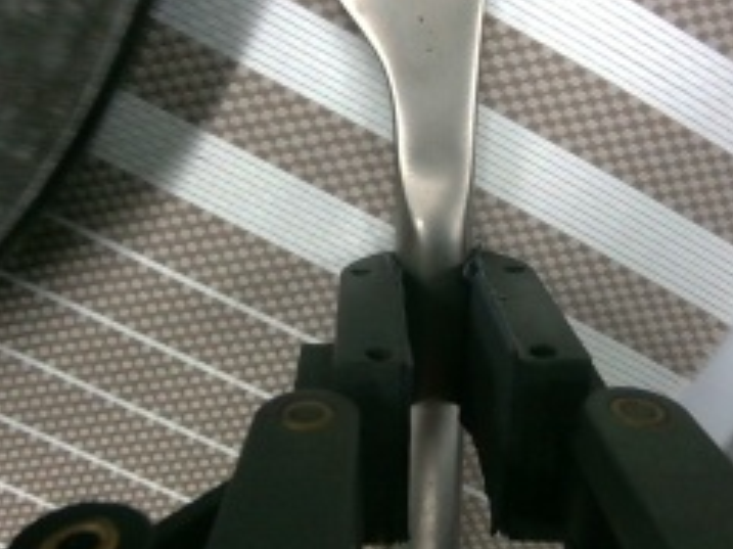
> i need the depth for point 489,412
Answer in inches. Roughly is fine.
3 in, roughly.
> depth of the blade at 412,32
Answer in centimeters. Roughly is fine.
The depth is 9 cm.
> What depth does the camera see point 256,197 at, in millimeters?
Looks like 116 mm.
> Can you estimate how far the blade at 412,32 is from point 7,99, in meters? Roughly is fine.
About 0.06 m apart.
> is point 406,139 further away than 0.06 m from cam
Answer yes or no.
yes
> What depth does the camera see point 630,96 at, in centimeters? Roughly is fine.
That's 11 cm.
